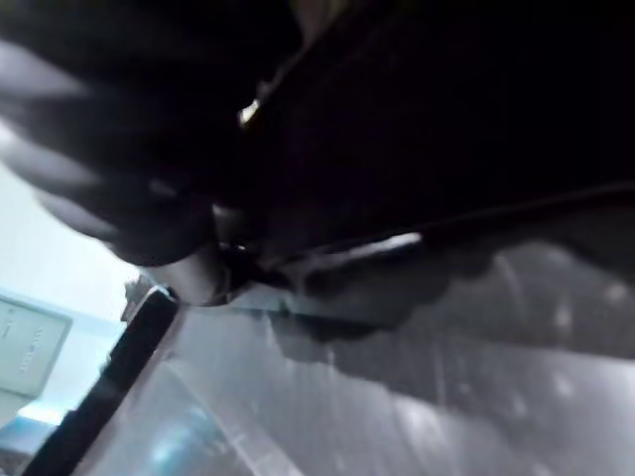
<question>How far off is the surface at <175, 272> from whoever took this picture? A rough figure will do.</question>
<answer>The distance between the lens and the surface at <175, 272> is 9 centimetres.</answer>
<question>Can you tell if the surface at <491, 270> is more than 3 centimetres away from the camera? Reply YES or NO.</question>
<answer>YES</answer>
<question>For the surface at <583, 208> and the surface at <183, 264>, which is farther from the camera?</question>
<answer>Out of the surface at <583, 208> and the surface at <183, 264>, the one further from the camera is the surface at <183, 264>.</answer>
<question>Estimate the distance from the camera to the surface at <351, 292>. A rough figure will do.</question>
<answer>In this image, the depth of the surface at <351, 292> is roughly 9 centimetres.</answer>
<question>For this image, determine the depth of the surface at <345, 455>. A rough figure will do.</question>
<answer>From the look of it, the surface at <345, 455> is 7 centimetres from the camera.</answer>
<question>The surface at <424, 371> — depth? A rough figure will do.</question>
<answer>From the look of it, the surface at <424, 371> is 7 centimetres from the camera.</answer>
